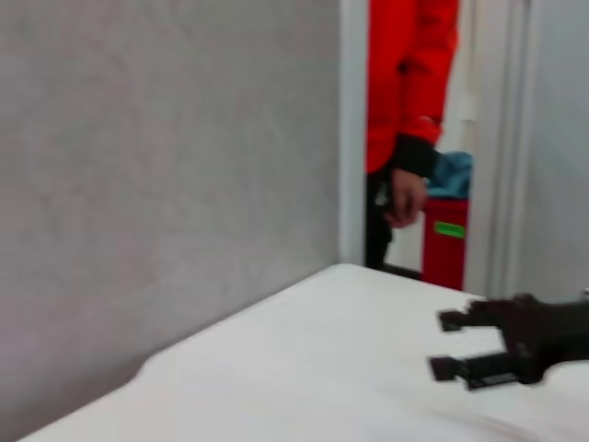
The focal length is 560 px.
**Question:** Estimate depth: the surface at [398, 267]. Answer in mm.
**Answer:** 2430

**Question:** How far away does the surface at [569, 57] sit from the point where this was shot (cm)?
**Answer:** 132.3

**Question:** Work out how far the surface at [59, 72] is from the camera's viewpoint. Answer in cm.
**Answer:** 46.3

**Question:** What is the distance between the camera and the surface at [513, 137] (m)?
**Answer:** 1.434

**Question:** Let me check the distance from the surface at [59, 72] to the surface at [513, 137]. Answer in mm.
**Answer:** 1236

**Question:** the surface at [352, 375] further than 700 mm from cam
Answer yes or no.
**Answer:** No

